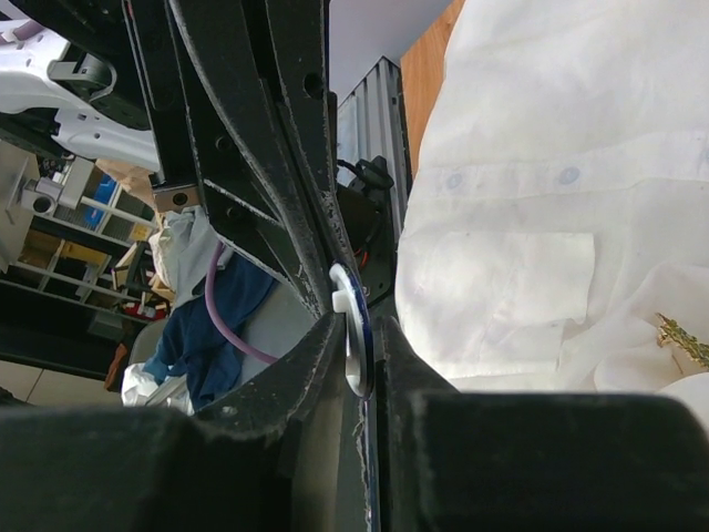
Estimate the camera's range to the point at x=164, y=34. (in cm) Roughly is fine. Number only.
16

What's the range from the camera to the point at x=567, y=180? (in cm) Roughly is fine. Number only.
29

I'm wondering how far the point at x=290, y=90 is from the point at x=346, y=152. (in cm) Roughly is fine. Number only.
54

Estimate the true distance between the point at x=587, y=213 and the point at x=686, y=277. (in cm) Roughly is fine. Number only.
8

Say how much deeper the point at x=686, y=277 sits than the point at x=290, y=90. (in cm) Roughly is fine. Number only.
5

